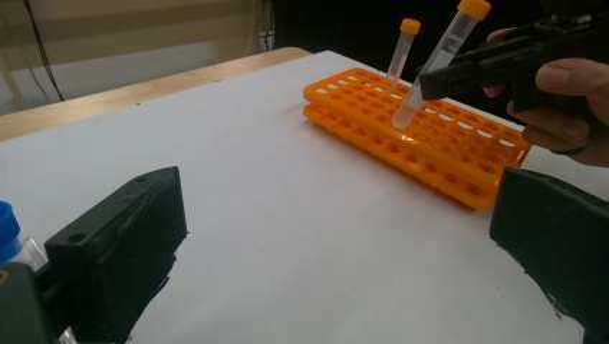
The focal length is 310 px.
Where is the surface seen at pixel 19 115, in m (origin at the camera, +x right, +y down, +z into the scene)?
(-0.366, -0.073, 0.398)

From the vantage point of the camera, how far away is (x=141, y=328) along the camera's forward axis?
19.6 cm

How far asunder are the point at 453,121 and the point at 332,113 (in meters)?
0.140

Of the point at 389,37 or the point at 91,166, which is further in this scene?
the point at 389,37

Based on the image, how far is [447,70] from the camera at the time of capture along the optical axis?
0.241 metres

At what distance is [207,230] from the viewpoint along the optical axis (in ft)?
0.861

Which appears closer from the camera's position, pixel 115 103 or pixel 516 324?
pixel 516 324

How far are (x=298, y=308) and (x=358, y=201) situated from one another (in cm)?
12.7

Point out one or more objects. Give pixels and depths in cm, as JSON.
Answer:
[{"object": "orange rack", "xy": [444, 156], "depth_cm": 29.9}]

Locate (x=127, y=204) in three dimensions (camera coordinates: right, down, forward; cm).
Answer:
(-3.9, 0.7, 6.8)

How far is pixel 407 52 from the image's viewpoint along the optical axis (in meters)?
0.376

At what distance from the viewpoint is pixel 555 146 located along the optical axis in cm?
26.5

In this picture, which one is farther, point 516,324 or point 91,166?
point 91,166

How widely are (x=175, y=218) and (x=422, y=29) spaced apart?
47.27 inches

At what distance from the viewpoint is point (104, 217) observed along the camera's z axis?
63 mm

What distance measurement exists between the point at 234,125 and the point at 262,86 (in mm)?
122

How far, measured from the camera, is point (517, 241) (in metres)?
0.084

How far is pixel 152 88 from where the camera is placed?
1.606 ft
